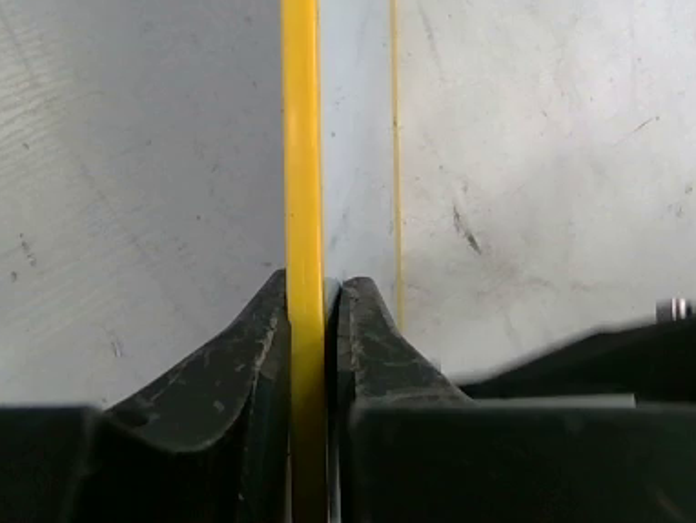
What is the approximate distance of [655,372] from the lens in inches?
6.70

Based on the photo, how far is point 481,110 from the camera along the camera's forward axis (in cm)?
34.3

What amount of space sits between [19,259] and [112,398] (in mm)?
61

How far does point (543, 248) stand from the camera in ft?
1.201

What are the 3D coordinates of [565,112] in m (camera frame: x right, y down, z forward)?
(0.114, -0.078, 0.368)

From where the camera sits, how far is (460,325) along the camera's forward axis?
344mm

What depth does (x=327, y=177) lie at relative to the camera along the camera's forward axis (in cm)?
12.2

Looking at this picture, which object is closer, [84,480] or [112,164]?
[84,480]

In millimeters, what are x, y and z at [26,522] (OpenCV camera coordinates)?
(-16, 13, 36)

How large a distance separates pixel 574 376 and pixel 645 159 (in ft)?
0.851

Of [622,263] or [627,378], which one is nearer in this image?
[627,378]

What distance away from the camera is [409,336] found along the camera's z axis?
1.086 feet

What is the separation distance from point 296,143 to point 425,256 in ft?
0.729

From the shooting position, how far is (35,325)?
256 mm

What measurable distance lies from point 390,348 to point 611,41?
0.335 meters

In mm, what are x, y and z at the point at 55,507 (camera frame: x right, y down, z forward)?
(-15, 12, 37)

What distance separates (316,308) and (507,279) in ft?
0.828

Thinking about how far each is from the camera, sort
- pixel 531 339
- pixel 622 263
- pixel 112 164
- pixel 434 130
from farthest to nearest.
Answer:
pixel 622 263 → pixel 531 339 → pixel 434 130 → pixel 112 164

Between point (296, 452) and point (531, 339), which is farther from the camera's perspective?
point (531, 339)

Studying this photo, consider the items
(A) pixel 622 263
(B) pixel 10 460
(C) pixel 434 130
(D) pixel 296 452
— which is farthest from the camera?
(A) pixel 622 263

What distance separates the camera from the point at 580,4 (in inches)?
14.56

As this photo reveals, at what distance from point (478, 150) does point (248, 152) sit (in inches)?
4.62

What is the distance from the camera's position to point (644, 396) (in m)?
0.172
